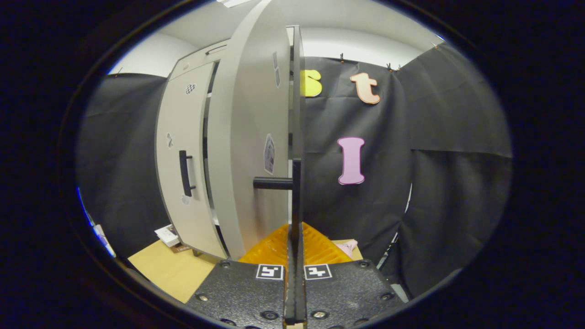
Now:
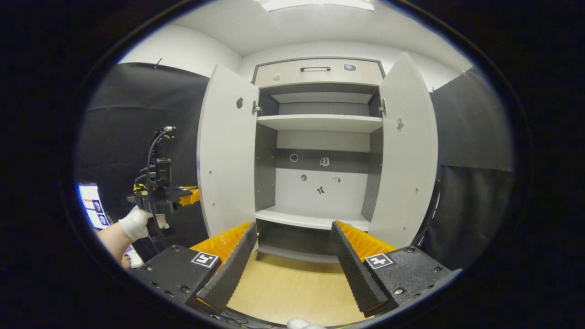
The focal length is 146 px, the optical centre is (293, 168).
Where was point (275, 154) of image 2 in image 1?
hidden
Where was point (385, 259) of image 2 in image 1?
on the gripper
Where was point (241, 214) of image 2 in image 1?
hidden
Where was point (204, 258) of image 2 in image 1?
on the gripper
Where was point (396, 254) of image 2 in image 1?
on the gripper
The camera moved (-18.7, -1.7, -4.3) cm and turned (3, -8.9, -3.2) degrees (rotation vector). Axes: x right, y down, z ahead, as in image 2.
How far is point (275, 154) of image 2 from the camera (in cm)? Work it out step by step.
In image 1: hidden, so can't triangulate
Depth ≈ 81.2 cm
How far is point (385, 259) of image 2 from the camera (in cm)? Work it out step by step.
In image 1: it moves with the camera, so can't triangulate
Depth ≈ 5.9 cm
